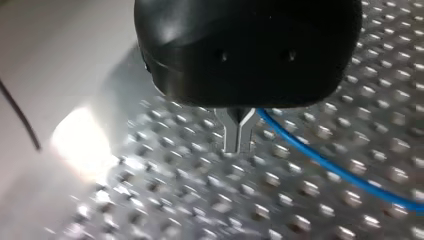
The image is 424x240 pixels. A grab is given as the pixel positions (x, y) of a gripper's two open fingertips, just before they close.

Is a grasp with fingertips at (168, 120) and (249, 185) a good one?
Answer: No

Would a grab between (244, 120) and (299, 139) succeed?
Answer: Yes

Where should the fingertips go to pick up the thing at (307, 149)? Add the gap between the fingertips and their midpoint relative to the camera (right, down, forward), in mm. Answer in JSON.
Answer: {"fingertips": [[247, 115], [357, 178]], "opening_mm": 73, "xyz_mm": [46, 8, 172]}

